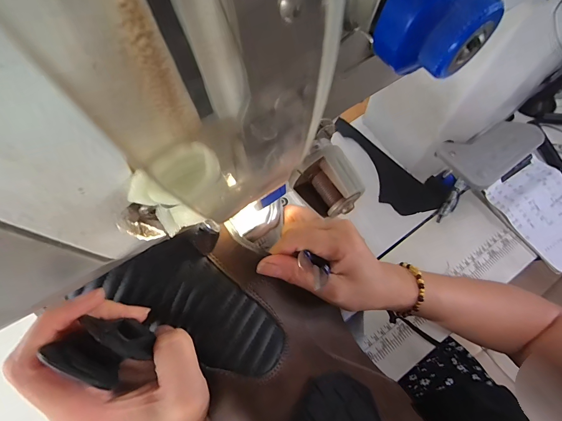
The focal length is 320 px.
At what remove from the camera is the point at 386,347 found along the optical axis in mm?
361

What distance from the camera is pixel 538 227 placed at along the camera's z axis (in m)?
0.391

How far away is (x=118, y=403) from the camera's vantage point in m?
0.165

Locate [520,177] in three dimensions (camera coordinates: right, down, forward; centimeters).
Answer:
(33.2, -4.6, 42.0)

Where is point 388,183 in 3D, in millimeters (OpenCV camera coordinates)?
(154, -39, 446)

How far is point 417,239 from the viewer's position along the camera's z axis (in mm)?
417

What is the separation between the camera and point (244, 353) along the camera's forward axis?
0.697 ft

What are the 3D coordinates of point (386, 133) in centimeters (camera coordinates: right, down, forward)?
(14.8, -10.8, 44.0)

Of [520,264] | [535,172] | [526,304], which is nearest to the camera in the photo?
[526,304]

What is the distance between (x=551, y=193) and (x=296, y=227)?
1.287 ft

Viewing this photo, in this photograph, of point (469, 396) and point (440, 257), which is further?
point (469, 396)

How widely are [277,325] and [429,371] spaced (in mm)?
389

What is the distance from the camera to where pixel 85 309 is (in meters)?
0.164

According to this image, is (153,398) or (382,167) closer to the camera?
(153,398)

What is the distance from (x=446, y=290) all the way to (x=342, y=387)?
0.478 feet

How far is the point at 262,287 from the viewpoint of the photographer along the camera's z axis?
0.784ft

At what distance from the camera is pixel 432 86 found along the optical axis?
32.1 cm

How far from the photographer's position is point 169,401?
16.8cm

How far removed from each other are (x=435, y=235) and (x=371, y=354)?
175 mm

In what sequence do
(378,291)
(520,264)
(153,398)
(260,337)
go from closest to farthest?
(153,398), (260,337), (378,291), (520,264)

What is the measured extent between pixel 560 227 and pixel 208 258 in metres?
0.439

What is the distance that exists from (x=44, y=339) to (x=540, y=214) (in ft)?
1.689

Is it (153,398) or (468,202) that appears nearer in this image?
(153,398)
